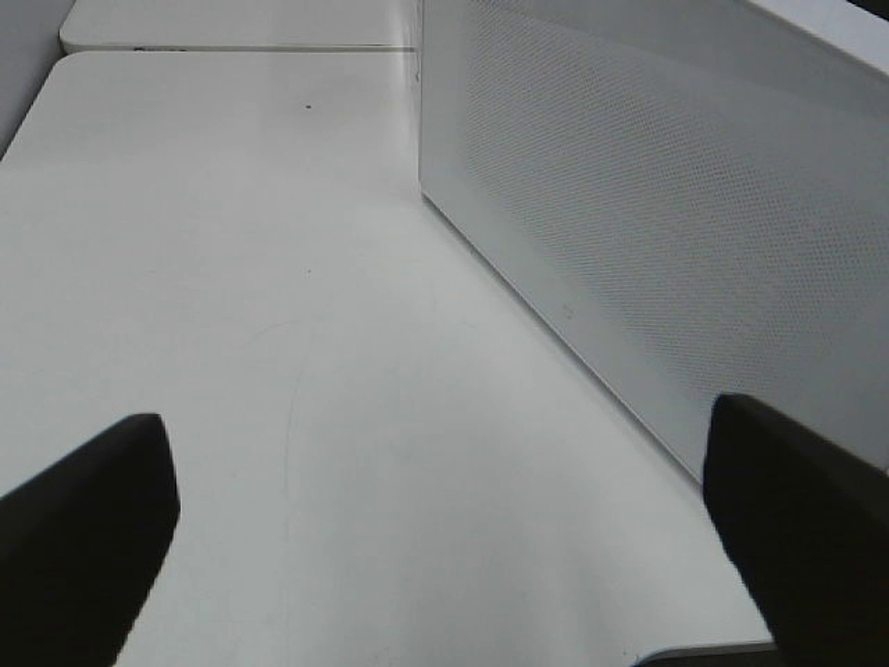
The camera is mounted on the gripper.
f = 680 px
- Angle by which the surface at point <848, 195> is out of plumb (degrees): 0
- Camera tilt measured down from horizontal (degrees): 52
